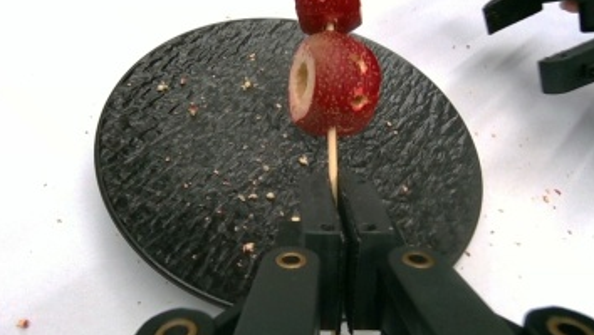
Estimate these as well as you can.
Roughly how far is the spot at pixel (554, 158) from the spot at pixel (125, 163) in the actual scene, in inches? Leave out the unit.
10.8
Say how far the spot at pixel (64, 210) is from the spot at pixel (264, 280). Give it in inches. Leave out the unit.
6.1
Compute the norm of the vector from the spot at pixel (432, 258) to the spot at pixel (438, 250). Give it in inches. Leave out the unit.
4.4
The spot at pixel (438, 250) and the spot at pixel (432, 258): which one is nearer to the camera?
spot at pixel (432, 258)
